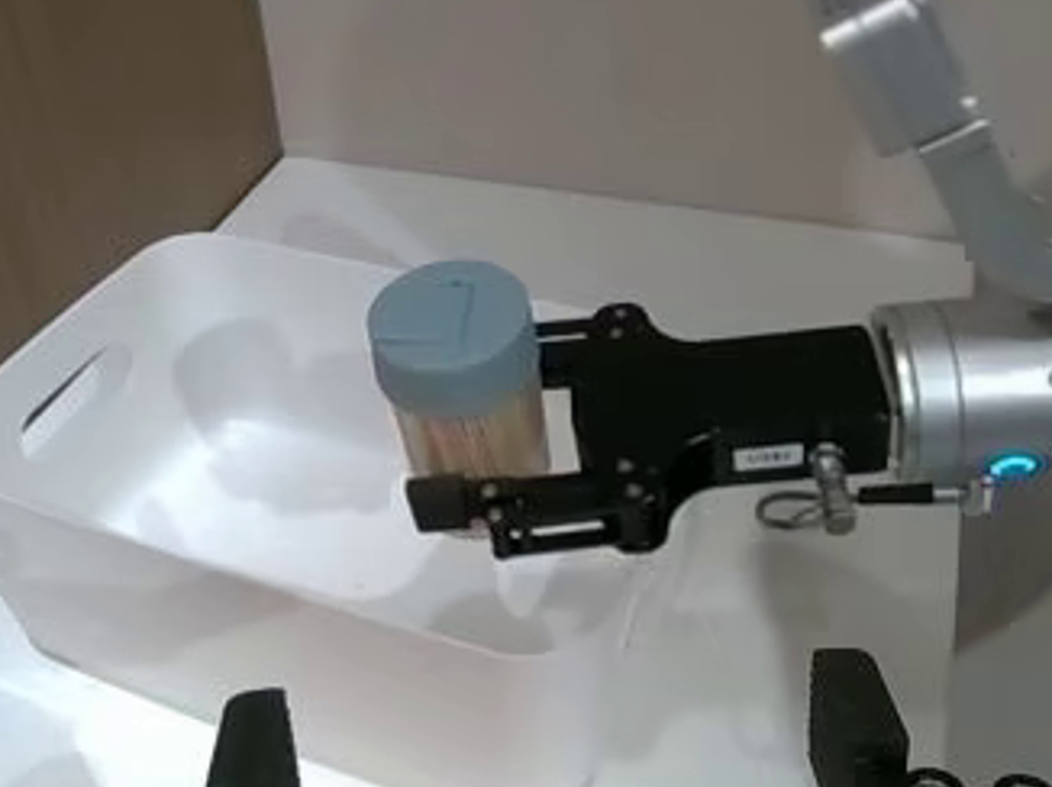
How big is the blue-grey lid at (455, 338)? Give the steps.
True span ≈ 4.9 cm
Edges: (372, 338), (534, 338)
Span in the image = 534 − 372 = 162 px
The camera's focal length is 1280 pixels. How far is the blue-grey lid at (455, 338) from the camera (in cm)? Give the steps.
Depth = focal length × true span / span in the image = 1280 × 4.9 / 162 = 38.7 cm
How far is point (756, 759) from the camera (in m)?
0.52
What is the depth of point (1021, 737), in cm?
103.1
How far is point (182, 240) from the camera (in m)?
0.64
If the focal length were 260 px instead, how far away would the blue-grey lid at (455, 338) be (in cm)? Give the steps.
Depth = focal length × true span / span in the image = 260 × 4.9 / 162 = 7.9 cm
